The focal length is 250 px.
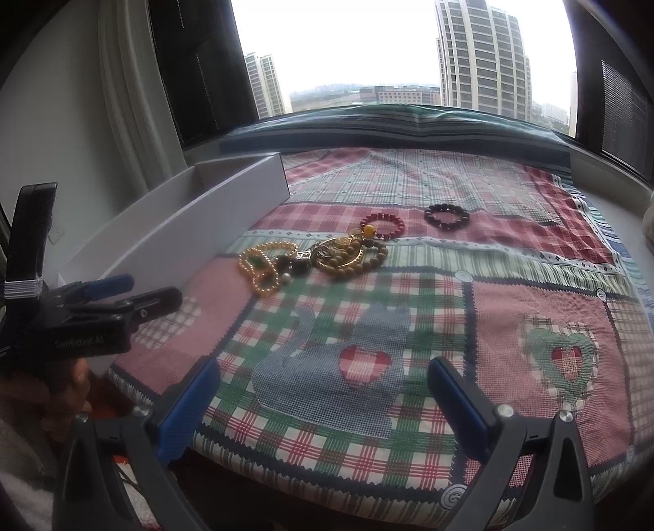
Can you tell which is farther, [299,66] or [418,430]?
[299,66]

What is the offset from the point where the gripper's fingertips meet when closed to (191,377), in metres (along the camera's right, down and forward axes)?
(-0.055, 0.003, -0.041)

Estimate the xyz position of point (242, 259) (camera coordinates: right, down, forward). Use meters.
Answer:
(-0.119, -0.034, 0.357)

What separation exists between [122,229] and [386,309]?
1.940 ft

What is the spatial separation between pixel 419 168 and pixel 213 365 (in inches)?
22.20

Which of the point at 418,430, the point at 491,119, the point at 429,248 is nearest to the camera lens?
the point at 418,430

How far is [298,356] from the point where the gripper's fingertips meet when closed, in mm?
110

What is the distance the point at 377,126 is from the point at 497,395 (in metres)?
0.697

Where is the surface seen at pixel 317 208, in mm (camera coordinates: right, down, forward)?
(-10, -132, 437)

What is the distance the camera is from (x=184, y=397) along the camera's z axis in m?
0.077

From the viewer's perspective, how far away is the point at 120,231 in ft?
1.451

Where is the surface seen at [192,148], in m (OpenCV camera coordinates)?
(-0.548, -0.564, 0.848)

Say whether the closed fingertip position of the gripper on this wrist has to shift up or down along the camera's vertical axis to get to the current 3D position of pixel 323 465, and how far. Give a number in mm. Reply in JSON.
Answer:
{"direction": "down", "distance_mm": 100}

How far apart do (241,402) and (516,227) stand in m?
0.453

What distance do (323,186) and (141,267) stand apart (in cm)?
38.6

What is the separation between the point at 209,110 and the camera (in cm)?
83.5

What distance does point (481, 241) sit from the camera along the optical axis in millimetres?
301

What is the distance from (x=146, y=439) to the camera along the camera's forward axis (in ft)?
0.163

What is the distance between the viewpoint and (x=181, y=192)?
1.837 feet

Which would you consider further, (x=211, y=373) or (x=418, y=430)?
(x=418, y=430)

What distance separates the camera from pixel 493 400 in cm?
15.8

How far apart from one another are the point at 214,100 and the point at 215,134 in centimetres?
16.3

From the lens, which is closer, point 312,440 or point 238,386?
point 312,440

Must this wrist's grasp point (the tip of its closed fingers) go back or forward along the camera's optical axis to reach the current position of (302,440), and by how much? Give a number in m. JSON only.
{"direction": "forward", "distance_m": 0.039}

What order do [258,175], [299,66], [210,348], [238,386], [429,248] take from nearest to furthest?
[238,386] < [210,348] < [429,248] < [258,175] < [299,66]

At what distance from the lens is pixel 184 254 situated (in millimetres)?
330

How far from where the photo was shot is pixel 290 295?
296 mm
